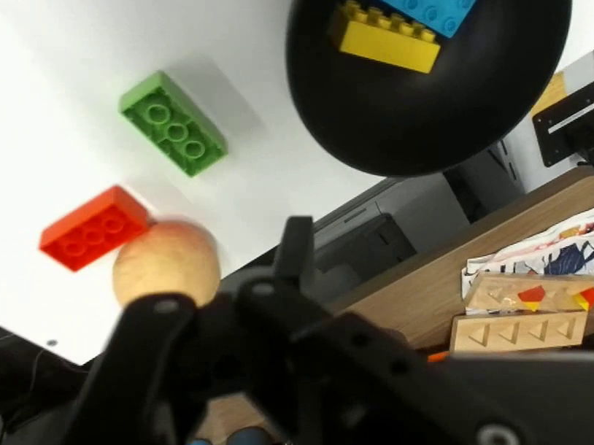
**Which horizontal direction does the peach-orange ball take toward the black bowl at (445, 117) in this image, right or left?**
right

**To reach the green block at (173, 124) in this image, which way should the red block at (95, 228) go vertically?**
up

**Which way does the black bowl at (445, 117) have to go in the picture to reach the yellow block at (390, 44)? Up or down?**
up

**Which way across the photo must the red block at (95, 228) be dragged so that it reaches the yellow block at (390, 44)? Answer right or left.**
right

**Is the measured width of the red block at (95, 228) below 2 inches? True or false?**
true

**Relative to the green block at (173, 124), is the yellow block at (390, 44) on the left or the right in the image?**
right

